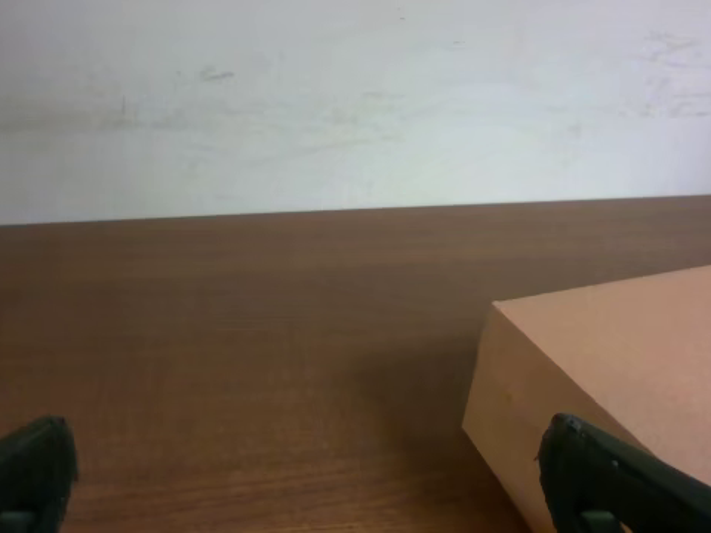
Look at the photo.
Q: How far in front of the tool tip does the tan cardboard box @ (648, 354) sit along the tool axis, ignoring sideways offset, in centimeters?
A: 12.0
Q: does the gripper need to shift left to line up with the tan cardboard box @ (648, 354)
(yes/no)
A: no
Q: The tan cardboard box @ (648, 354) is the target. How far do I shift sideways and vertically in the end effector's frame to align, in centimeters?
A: 16.4 to the right / 6.8 down
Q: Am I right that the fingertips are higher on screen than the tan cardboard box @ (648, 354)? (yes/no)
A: no
